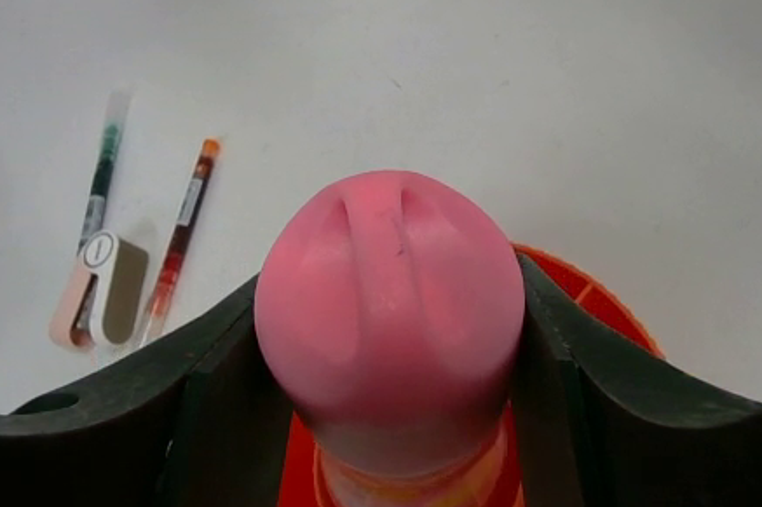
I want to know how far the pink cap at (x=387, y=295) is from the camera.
~4.1 in
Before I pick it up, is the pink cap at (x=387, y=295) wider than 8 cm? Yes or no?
No
